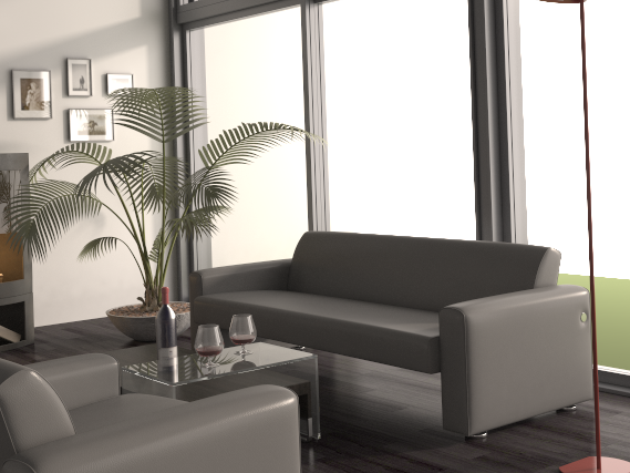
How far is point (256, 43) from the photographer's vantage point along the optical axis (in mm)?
8146

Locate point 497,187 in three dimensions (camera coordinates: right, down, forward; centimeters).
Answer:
(96, -26, 519)

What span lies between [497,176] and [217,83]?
11.1ft

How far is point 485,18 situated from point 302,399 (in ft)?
7.47

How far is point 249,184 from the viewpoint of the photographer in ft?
26.8

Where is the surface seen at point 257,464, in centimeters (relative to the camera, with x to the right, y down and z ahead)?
(-15, 58, 258)

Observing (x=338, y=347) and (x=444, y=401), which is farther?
(x=338, y=347)

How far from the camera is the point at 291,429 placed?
8.80ft

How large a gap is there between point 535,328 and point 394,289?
1.05 m

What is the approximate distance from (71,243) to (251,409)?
4920mm

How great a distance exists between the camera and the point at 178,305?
6656mm

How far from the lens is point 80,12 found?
715 cm

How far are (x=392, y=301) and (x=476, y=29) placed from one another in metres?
1.51

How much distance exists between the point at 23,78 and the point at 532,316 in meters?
4.29

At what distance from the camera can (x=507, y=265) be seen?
4.56 metres

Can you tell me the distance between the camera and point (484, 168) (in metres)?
5.20

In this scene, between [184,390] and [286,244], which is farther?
[286,244]

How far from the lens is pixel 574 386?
14.3 ft

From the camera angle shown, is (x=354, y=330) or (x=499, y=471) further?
(x=354, y=330)

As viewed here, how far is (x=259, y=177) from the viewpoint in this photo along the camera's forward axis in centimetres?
824

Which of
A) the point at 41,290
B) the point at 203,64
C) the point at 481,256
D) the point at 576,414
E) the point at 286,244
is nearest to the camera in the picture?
the point at 576,414

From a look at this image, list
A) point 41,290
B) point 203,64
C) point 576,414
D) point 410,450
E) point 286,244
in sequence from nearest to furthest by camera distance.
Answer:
point 410,450, point 576,414, point 41,290, point 203,64, point 286,244

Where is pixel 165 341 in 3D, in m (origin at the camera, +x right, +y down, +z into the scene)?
(-0.63, 0.44, 4.20)
